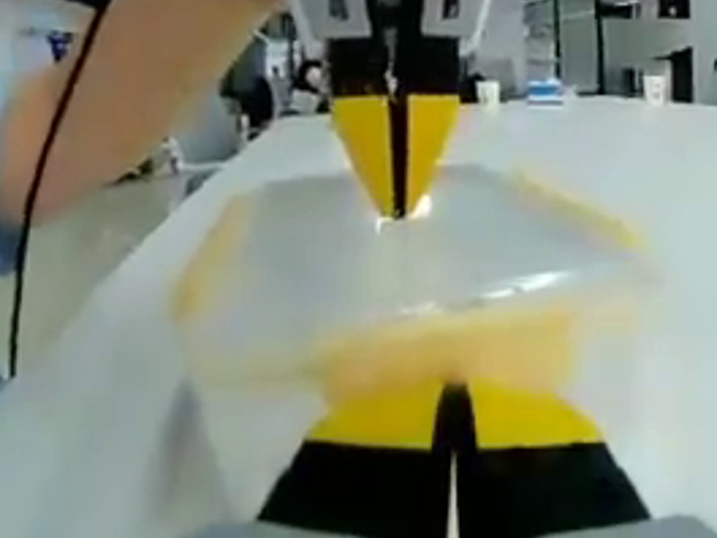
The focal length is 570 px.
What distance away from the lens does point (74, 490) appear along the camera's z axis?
187 millimetres

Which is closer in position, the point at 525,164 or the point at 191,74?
the point at 191,74

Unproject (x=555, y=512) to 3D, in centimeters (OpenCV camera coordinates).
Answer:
(2.5, 3.5, 7.1)

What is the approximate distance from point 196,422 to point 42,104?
22.0 cm

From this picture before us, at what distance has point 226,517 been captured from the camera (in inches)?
6.99

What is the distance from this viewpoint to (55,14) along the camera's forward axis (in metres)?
5.237

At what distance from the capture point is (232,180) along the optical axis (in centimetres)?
77.9

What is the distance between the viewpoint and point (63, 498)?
18.2 centimetres

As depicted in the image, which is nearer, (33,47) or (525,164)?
(525,164)

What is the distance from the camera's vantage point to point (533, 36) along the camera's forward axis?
199.01 inches

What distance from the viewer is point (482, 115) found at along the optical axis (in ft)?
4.647

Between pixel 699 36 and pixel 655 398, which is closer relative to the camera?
pixel 655 398

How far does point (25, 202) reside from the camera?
0.324 metres

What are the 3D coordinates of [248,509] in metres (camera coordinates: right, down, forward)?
(-0.039, 0.083, 0.181)

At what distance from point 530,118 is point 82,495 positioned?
4.265 feet

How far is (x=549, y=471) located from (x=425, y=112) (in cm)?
14.9

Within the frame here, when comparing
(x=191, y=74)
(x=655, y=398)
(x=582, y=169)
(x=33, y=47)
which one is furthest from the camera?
(x=33, y=47)

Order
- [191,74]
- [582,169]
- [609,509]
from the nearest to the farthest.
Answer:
[609,509] < [191,74] < [582,169]

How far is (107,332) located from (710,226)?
0.439 metres

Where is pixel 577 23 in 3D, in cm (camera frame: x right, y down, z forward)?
(205.2, -228.7, 475.1)

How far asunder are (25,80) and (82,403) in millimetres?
215

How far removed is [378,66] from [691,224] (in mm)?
341

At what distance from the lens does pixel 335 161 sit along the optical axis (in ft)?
2.873
